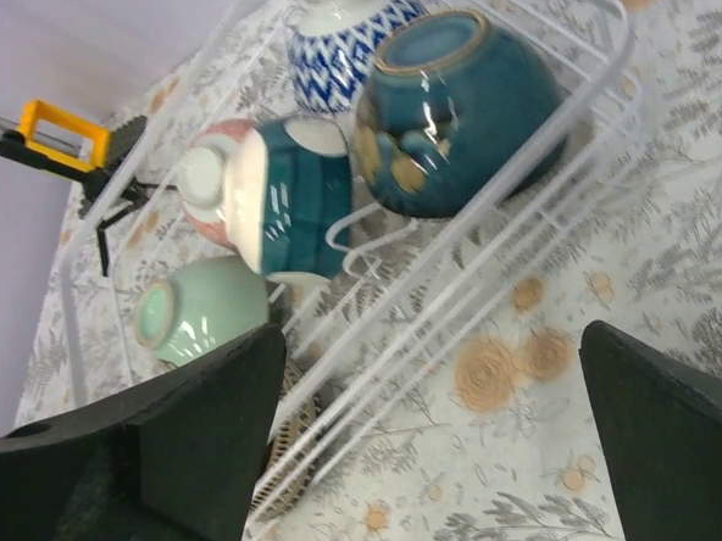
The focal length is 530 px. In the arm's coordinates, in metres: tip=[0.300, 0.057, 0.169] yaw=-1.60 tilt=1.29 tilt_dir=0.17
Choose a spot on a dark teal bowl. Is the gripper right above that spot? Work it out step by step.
Dark teal bowl: at (461, 96)
Spot straight below the gripper: (617, 390)
Gap right in the picture ~ -0.021 m
Gap up in the picture ~ 0.124 m
Picture right, in the arm's axes = (cos(yaw), sin(yaw)) = (cos(-1.60), sin(-1.60)) = (-0.029, -1.000)
Picture up, in the arm's axes = (-sin(yaw), cos(yaw)) = (1.000, -0.029)
Move = gap right * picture right + gap up * picture up = -0.021 * (-0.029, -1.000) + 0.124 * (1.000, -0.029) = (0.125, 0.017) m
Target = tip + move = (0.300, 0.057) + (0.125, 0.017) = (0.425, 0.074) m
Distance to move = sqrt(0.125**2 + 0.017**2) = 0.126 m
Lined up (within 0.02 m)? 0.126 >= 0.02, so no
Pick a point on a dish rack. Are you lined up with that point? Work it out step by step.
Dish rack: at (515, 230)
Spot straight below the gripper: (617, 390)
Gap right in the picture ~ -0.051 m
Gap up in the picture ~ 0.104 m
Picture right, in the arm's axes = (cos(yaw), sin(yaw)) = (cos(-1.60), sin(-1.60)) = (-0.029, -1.000)
Picture up, in the arm's axes = (-sin(yaw), cos(yaw)) = (1.000, -0.029)
Move = gap right * picture right + gap up * picture up = -0.051 * (-0.029, -1.000) + 0.104 * (1.000, -0.029) = (0.105, 0.048) m
Target = tip + move = (0.300, 0.057) + (0.105, 0.048) = (0.405, 0.105) m
Distance to move = sqrt(0.105**2 + 0.048**2) = 0.115 m
Lined up (within 0.02 m)? 0.115 >= 0.02, so no
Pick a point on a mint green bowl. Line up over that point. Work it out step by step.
Mint green bowl: at (203, 306)
Spot straight below the gripper: (617, 390)
Gap right in the picture ~ -0.273 m
Gap up in the picture ~ 0.074 m
Picture right, in the arm's axes = (cos(yaw), sin(yaw)) = (cos(-1.60), sin(-1.60)) = (-0.029, -1.000)
Picture up, in the arm's axes = (-sin(yaw), cos(yaw)) = (1.000, -0.029)
Move = gap right * picture right + gap up * picture up = -0.273 * (-0.029, -1.000) + 0.074 * (1.000, -0.029) = (0.082, 0.271) m
Target = tip + move = (0.300, 0.057) + (0.082, 0.271) = (0.382, 0.328) m
Distance to move = sqrt(0.082**2 + 0.271**2) = 0.283 m
Lined up before the move (within 0.02 m)? 0.283 >= 0.02, so no
